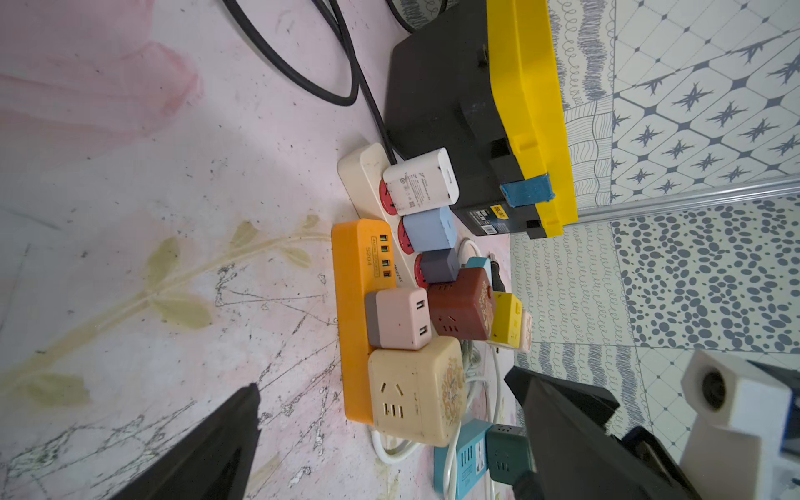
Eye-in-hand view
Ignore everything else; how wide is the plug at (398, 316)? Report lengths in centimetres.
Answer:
4.9 cm
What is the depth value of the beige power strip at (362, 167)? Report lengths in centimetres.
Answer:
25.1 cm
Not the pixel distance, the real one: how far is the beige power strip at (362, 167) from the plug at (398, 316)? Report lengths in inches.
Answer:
5.0 in
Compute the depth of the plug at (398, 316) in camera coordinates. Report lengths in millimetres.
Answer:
207 mm
